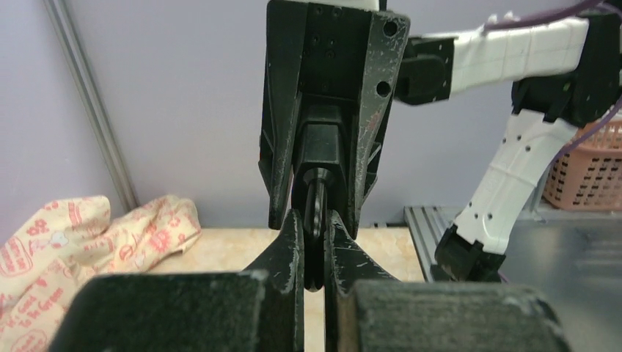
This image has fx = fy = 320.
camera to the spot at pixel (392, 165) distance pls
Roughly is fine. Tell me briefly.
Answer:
Looks like 30 inches.
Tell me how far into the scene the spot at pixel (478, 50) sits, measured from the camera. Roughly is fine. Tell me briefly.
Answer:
I'd estimate 12 inches.
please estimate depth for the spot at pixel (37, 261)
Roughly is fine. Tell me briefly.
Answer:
Close to 20 inches.
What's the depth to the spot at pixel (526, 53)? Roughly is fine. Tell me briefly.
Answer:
13 inches.
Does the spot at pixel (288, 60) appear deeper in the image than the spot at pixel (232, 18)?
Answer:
no
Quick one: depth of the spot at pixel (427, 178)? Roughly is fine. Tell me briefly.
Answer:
Its depth is about 31 inches.
